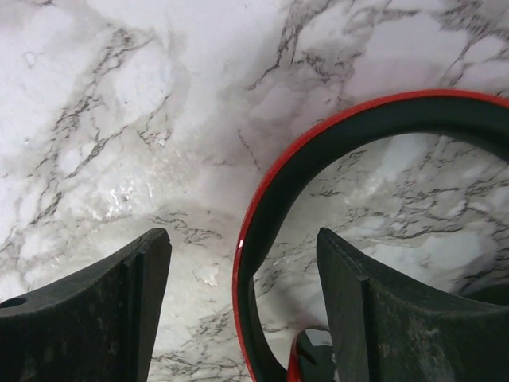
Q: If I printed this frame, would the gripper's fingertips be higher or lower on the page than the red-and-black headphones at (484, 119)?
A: In the frame, the gripper's fingertips appear lower than the red-and-black headphones at (484, 119).
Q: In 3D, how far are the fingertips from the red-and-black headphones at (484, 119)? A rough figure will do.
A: Distance is 11 centimeters.
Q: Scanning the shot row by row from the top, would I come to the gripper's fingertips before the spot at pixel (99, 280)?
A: Yes.
